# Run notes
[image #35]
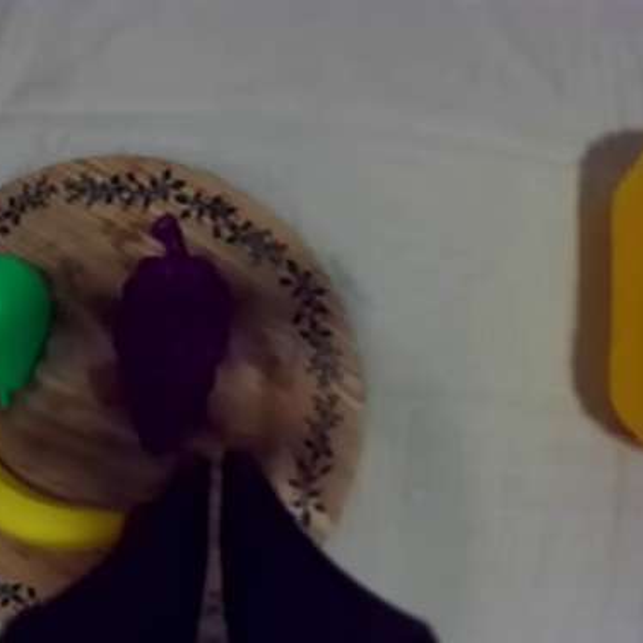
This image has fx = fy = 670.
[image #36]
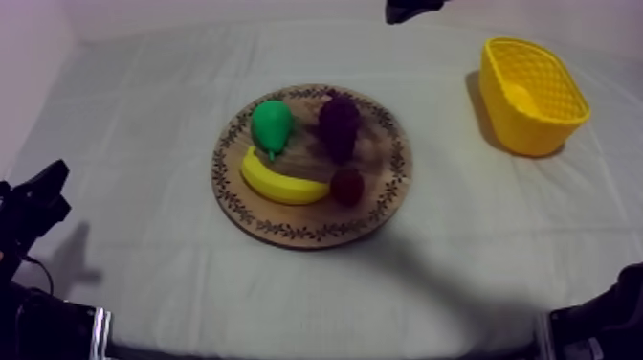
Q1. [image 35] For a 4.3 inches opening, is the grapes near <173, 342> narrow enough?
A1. yes

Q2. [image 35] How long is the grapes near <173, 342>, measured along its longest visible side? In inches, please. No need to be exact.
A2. It's 4 inches long.

